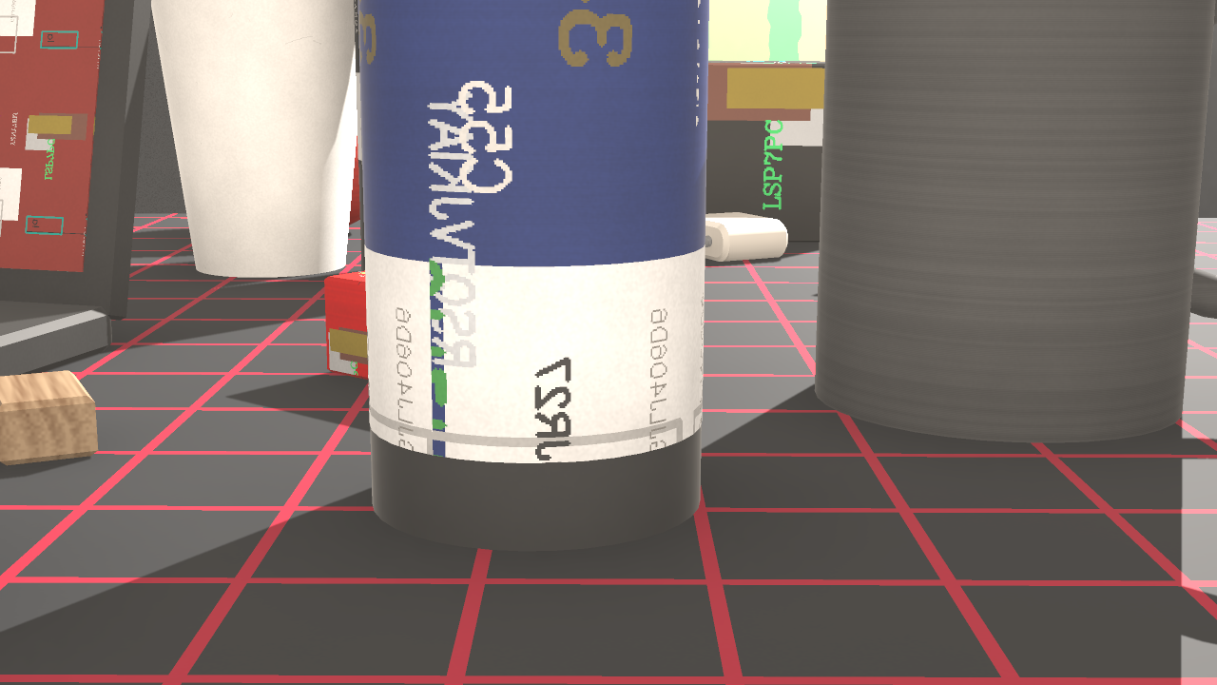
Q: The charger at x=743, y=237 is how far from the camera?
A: Approximately 0.568 m.
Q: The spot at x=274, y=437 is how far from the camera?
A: Approximately 0.319 m.
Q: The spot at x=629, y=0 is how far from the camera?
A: Approximately 0.236 m.
